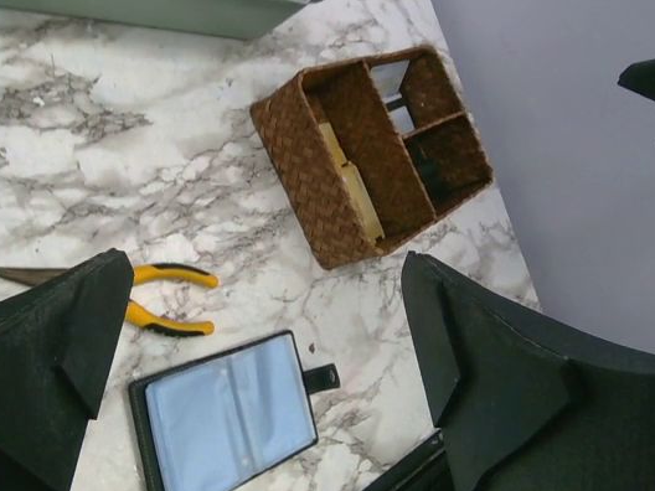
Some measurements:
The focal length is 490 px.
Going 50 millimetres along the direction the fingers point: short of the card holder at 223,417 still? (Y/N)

N

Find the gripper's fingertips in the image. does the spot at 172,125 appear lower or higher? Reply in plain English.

The spot at 172,125 is higher in the image.

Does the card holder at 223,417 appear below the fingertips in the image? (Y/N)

Y.

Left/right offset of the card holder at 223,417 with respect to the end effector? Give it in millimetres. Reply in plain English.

44 millimetres left.

